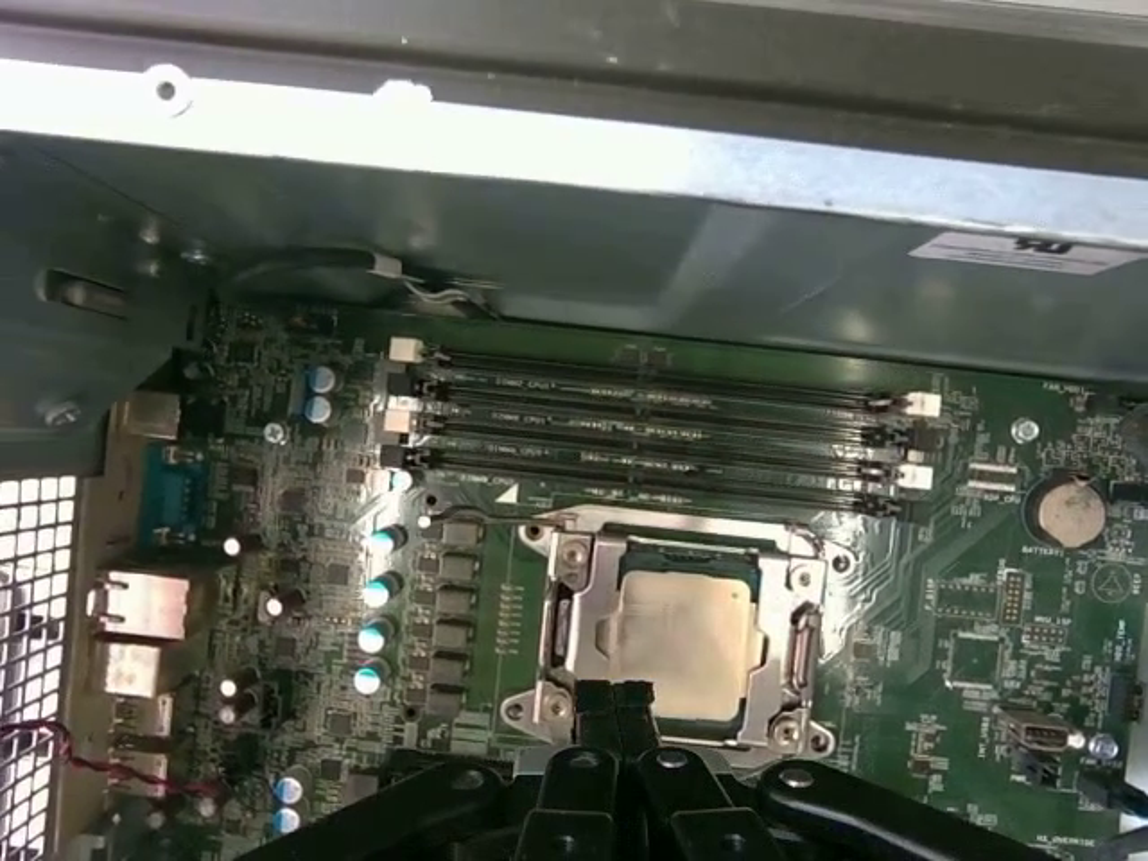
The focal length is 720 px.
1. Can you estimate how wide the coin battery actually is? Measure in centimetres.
approximately 2.3 cm
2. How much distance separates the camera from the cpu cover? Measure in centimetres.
approximately 21.2 cm
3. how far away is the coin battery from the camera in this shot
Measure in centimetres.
approximately 21.1 cm
